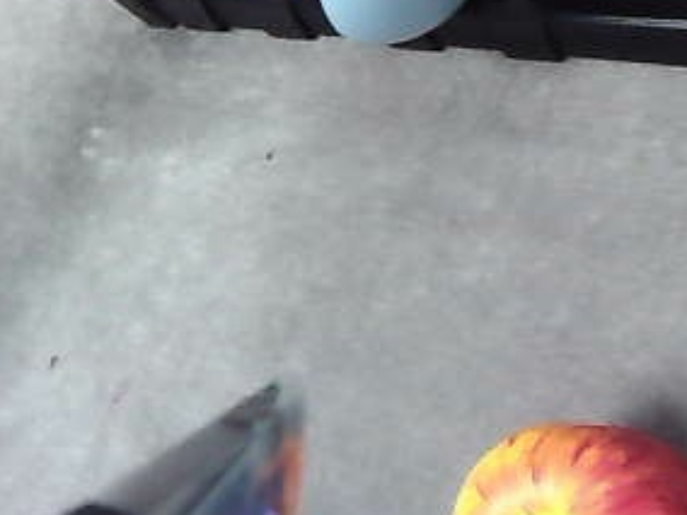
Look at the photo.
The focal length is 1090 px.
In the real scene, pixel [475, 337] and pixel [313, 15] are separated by 159 mm, point to point.
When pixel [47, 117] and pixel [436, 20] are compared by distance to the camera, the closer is pixel [436, 20].
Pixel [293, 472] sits 115 mm from the camera.
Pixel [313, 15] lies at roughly 444 mm from the camera.
